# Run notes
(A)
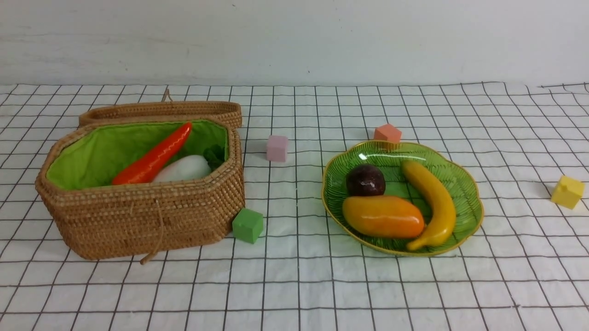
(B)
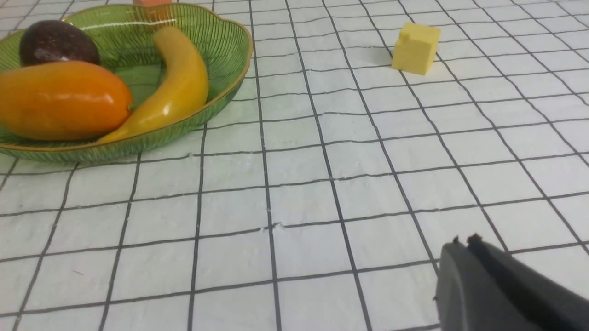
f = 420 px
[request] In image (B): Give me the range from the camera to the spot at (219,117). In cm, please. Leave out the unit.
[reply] 37.2
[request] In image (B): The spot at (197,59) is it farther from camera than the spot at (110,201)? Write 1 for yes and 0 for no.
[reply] 1
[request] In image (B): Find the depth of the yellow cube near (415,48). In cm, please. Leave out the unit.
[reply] 40.0
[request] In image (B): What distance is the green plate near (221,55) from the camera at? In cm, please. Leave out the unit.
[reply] 43.3
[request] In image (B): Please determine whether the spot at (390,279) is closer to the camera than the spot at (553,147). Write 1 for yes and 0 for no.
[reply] 1
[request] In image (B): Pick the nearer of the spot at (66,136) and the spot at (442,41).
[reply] spot at (66,136)
